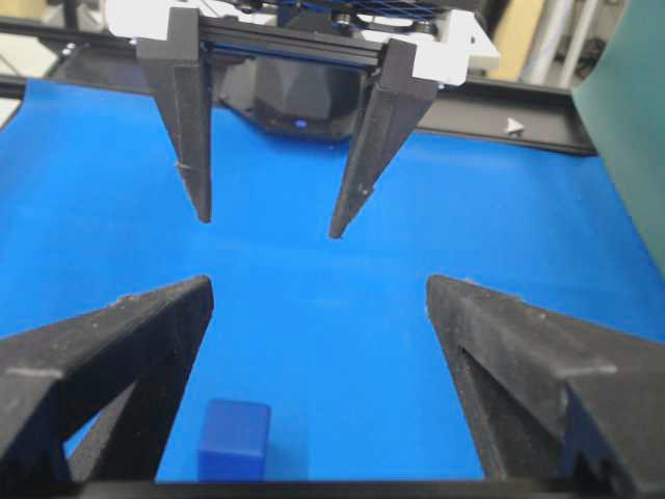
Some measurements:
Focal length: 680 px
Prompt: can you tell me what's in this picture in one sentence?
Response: a small block sits on a blue work surface, with two dark gripper fingers reaching in from the top, big dark parts in the lower corners and some equipment behind.

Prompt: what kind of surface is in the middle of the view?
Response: a flat, bright blue surface

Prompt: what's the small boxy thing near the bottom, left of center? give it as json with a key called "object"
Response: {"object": "blue block"}

Prompt: Compute the depth of the blue cloth at (313, 261) in camera coordinates.
Response: Estimated at 23.5 inches.

